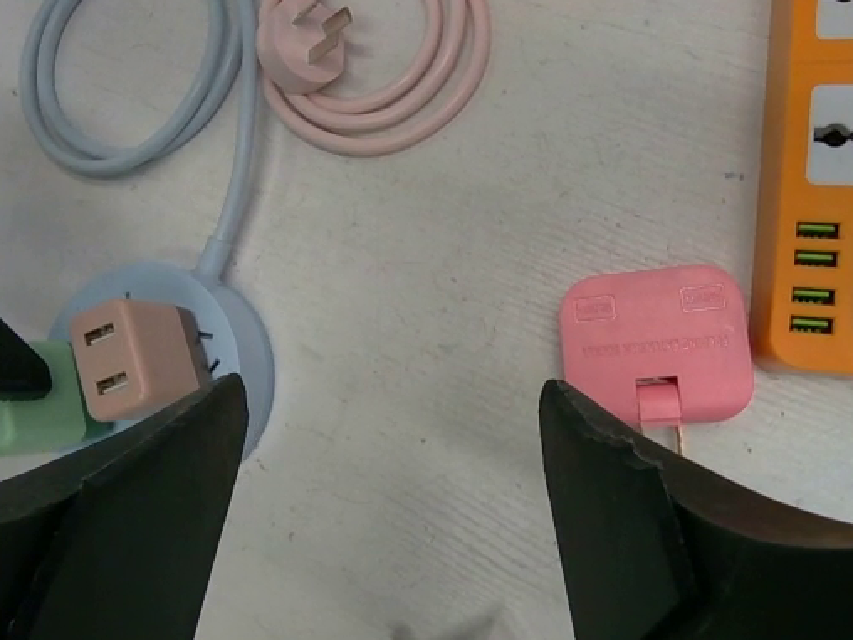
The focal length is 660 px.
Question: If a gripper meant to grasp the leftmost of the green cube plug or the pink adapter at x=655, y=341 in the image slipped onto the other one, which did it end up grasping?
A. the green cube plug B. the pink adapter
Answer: B.

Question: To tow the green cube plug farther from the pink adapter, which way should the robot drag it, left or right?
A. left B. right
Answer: A.

